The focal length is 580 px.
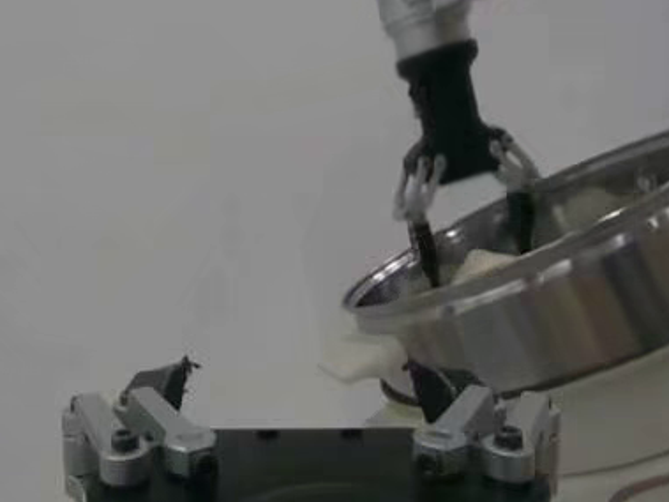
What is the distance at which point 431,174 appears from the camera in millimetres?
498

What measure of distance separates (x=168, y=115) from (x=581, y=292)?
507mm

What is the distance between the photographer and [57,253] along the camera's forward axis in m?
0.617

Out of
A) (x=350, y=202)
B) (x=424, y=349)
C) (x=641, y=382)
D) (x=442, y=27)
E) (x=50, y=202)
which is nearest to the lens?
(x=641, y=382)

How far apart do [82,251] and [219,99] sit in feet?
0.790

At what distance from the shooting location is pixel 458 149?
0.500m

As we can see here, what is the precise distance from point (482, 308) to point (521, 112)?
56.7 cm

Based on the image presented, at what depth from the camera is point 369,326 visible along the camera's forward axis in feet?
1.281

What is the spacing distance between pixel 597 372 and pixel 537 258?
64mm

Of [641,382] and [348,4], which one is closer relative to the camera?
[641,382]

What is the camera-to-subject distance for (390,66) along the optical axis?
76.8 centimetres

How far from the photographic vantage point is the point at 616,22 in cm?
88.9

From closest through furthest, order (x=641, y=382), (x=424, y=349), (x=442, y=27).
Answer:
(x=641, y=382) < (x=424, y=349) < (x=442, y=27)

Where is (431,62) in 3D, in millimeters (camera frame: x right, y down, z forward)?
(76, -150, 473)

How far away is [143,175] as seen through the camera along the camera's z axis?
652 mm

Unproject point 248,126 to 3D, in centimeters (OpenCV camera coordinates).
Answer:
(-10.6, -15.1, 69.7)

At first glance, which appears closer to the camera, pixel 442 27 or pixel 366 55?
pixel 442 27

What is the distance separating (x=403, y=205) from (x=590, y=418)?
0.232 metres

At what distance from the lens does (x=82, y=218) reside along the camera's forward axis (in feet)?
2.057

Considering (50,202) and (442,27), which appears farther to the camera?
(50,202)

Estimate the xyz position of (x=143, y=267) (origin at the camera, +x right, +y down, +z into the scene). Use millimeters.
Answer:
(-219, 19, 647)

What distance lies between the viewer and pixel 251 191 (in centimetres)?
69.4

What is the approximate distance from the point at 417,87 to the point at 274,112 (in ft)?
0.876
